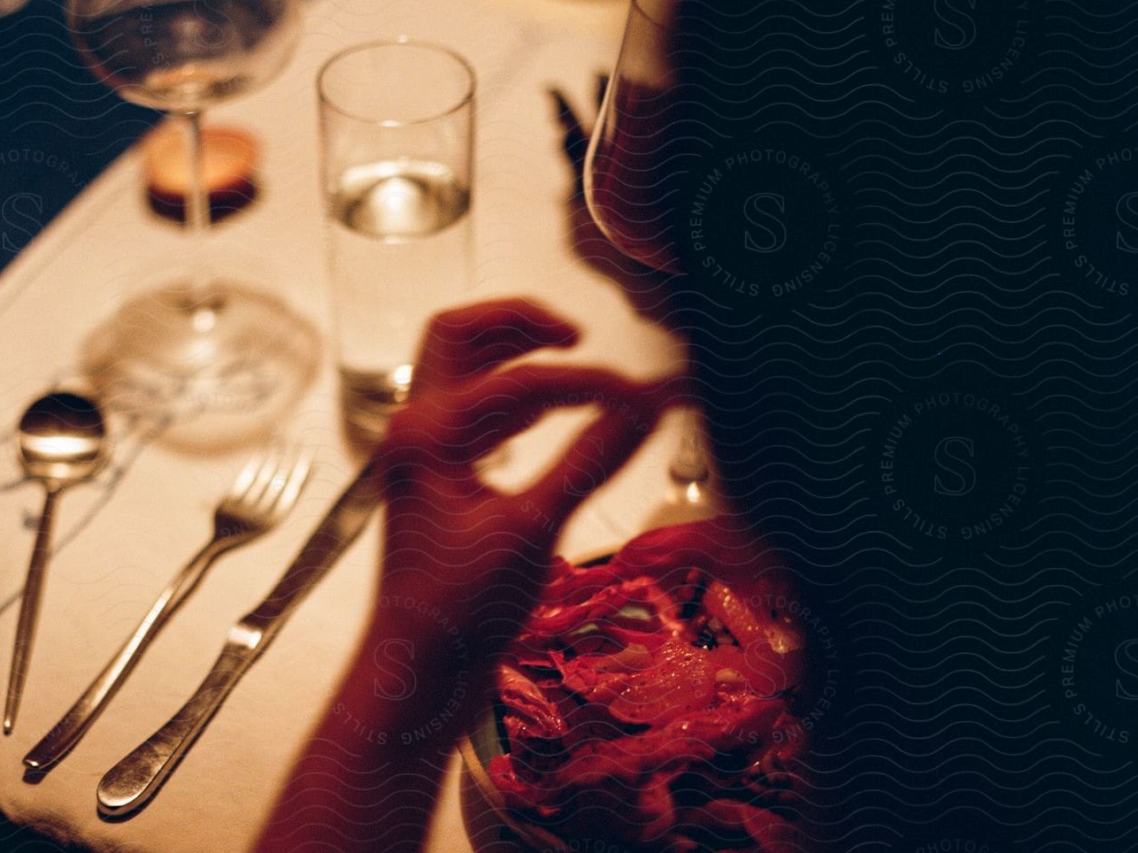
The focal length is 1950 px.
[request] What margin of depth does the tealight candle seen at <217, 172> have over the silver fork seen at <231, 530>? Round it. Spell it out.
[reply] Five inches
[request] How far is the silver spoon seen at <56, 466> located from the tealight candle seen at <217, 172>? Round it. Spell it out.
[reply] Six inches
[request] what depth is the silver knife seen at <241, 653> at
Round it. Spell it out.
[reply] Twenty-four inches
